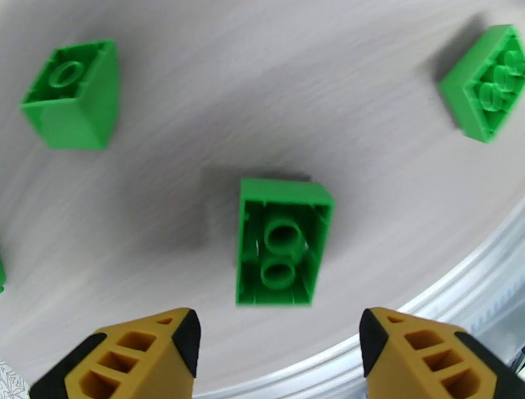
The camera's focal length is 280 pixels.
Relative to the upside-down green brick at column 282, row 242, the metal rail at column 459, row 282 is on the right in the image.
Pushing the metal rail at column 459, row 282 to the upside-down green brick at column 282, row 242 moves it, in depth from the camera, closer
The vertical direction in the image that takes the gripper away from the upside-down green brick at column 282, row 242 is down.
